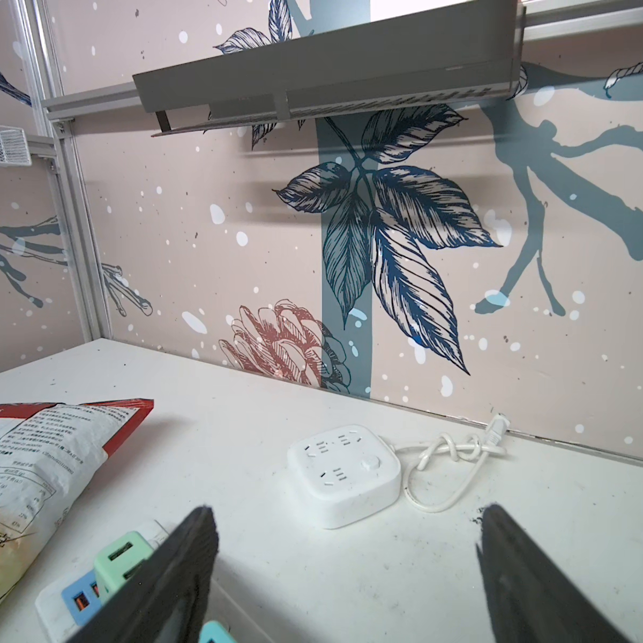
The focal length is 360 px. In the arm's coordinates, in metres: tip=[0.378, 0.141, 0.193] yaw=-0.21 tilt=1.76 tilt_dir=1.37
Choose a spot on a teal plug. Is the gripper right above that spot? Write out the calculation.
Teal plug: pixel (115, 563)
Going straight down, the gripper lands: below the image
Offset right in the image ~ -0.128 m
Offset up in the image ~ 0.086 m
Image right, in the arm's axes = (cos(yaw), sin(yaw)) = (cos(-0.21), sin(-0.21)) = (0.978, -0.208)
Image up, in the arm's axes = (-sin(yaw), cos(yaw)) = (0.208, 0.978)
Move = offset right * image right + offset up * image up = -0.128 * (0.978, -0.208) + 0.086 * (0.208, 0.978) = (-0.107, 0.111) m
New position = tip + move = (0.378, 0.141) + (-0.107, 0.111) = (0.271, 0.252) m
Distance to move = sqrt((-0.107)**2 + 0.111**2) = 0.154 m
Lined up (within 0.02 m)? 0.154 >= 0.02, so no
